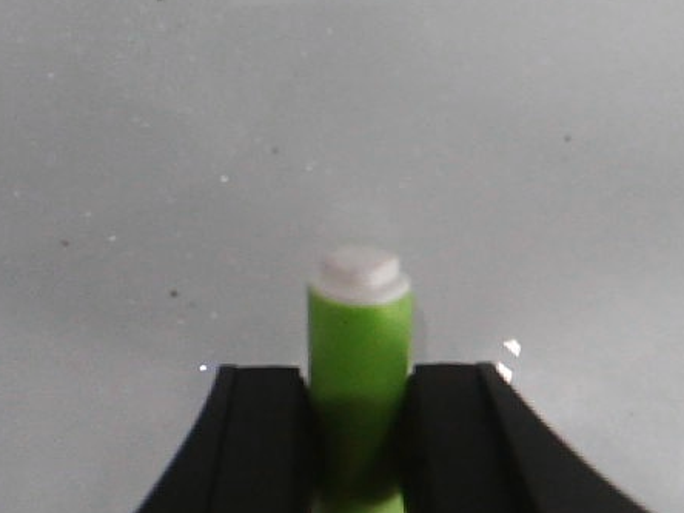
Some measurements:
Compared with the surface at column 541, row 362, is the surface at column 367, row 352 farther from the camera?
No
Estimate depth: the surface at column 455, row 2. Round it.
Its depth is about 0.12 metres.
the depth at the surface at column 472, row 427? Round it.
That's 0.10 metres.
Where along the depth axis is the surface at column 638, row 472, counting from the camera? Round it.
0.14 metres.
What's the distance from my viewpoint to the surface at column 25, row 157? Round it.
Somewhere near 0.13 metres.
